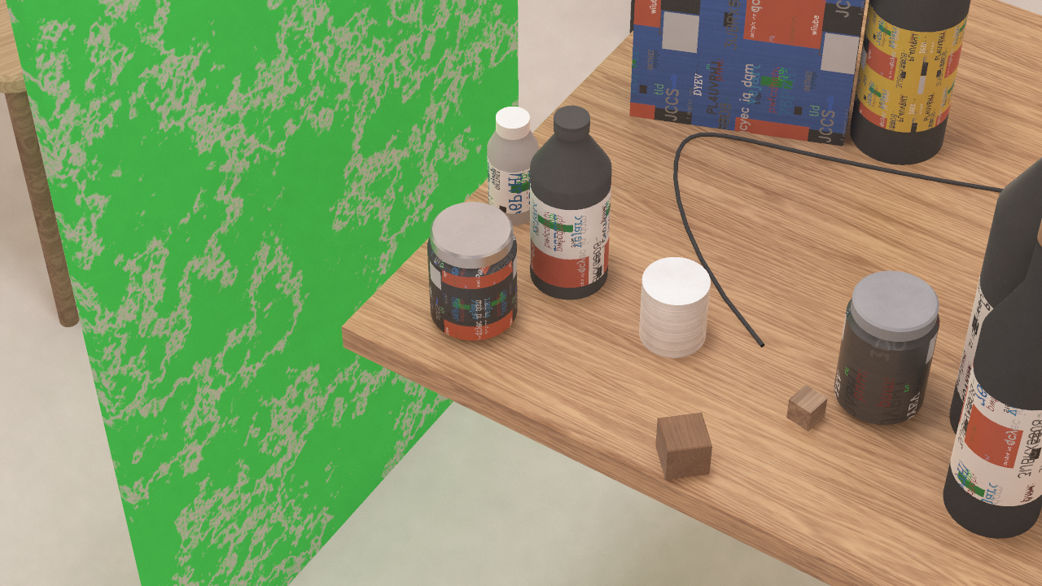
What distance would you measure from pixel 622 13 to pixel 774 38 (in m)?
1.595

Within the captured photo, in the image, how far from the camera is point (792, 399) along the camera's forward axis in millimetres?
1613

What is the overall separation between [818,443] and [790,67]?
0.389m

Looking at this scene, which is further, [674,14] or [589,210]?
[674,14]

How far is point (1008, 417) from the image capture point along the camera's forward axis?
1444 millimetres

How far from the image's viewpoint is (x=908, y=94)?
1.789m

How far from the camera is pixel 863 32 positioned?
1.991 metres

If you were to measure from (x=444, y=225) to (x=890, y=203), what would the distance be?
435mm

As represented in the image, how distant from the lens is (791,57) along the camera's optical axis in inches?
71.16

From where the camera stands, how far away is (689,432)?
157.0cm

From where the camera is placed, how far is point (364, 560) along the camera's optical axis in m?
2.557

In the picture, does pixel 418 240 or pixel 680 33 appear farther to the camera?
pixel 418 240

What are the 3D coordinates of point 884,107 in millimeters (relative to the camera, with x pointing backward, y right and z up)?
(-1808, 331, 170)

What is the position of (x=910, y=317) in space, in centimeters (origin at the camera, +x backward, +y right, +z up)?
(-155.0, 30.4, -1.9)

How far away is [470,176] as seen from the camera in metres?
2.517

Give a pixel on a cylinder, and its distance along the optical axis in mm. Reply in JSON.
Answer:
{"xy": [674, 307], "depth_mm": 1633}

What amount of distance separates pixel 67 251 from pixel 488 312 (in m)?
0.455
